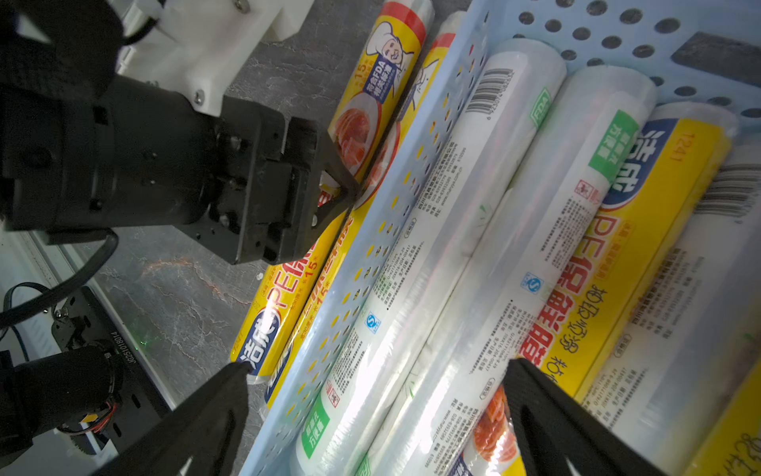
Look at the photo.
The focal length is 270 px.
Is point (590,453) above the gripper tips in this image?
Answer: no
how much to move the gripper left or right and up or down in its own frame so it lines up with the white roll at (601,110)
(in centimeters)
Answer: 12.1 right, 7.8 up
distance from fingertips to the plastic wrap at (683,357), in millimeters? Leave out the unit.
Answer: 156
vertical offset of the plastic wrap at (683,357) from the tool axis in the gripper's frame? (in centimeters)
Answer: 2.3 down
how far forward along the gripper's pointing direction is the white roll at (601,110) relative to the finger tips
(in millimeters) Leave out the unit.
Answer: 94
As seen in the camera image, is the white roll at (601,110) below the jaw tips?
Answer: no
